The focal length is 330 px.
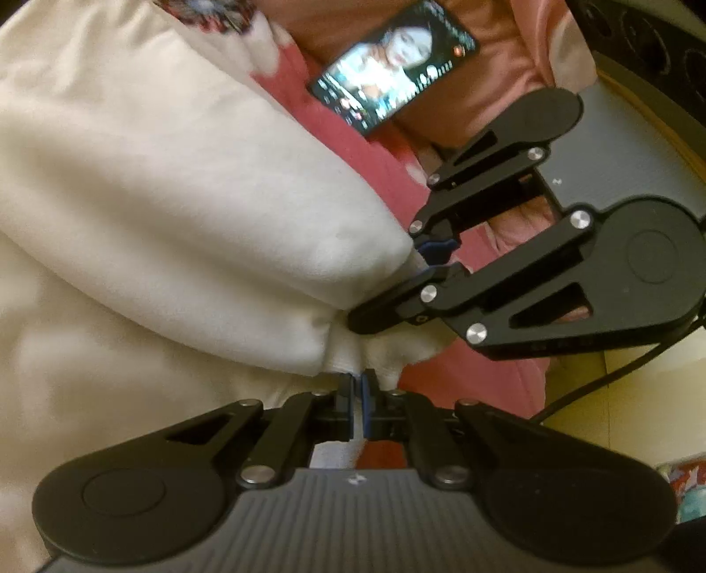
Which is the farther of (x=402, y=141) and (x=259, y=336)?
(x=402, y=141)

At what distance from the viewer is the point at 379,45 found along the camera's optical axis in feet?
0.724

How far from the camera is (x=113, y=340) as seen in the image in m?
0.099

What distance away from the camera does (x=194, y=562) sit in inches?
1.39

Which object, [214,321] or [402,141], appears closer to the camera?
[214,321]

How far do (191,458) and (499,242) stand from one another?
401 mm

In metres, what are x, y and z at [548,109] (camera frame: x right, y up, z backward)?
(0.076, 0.077, -0.096)

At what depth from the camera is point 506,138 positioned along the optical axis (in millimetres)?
113

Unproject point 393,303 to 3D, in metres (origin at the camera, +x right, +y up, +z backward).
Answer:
(0.016, 0.001, -0.129)

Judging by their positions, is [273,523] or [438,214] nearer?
[273,523]

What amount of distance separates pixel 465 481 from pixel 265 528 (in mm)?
38

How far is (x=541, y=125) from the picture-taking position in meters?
0.098

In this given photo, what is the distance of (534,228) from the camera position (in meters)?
0.353

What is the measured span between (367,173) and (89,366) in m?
0.207

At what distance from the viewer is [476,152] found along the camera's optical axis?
0.134 meters

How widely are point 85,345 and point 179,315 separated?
4.0 centimetres

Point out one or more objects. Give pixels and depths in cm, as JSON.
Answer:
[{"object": "pink spread", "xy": [366, 150], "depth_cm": 23.6}, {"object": "lit phone", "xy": [393, 66], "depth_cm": 23.0}]

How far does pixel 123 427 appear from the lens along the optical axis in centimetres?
9.6
